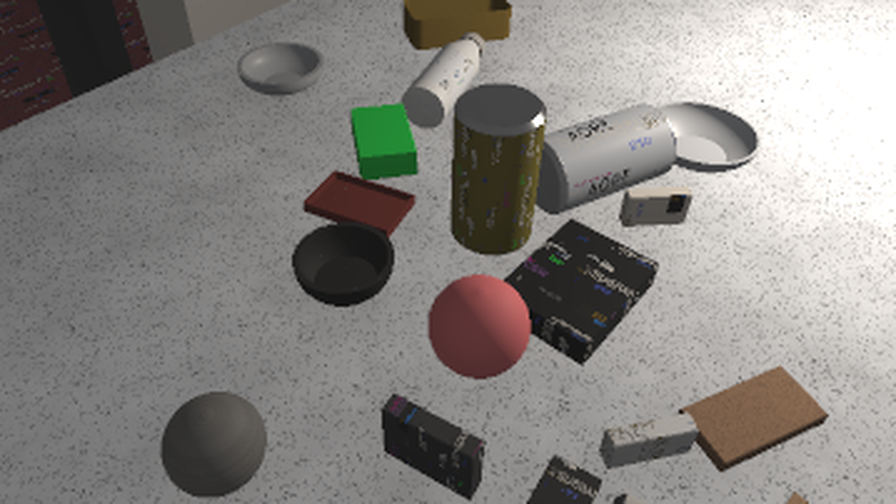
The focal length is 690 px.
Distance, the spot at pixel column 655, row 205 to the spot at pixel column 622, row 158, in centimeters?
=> 4.7 centimeters
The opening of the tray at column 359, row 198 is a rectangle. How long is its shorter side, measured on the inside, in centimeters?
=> 4.7 centimeters
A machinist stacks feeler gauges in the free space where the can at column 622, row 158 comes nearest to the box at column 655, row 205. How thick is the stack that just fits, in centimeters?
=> 1.0 centimeters
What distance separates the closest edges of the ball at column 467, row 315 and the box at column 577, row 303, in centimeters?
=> 0.9 centimeters
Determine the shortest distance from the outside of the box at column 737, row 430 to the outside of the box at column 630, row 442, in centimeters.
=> 0.6 centimeters
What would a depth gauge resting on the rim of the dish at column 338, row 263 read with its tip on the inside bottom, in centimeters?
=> 2.4 centimeters
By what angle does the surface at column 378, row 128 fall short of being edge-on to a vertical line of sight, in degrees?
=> 90°
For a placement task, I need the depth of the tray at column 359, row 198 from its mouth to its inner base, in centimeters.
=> 0.8 centimeters
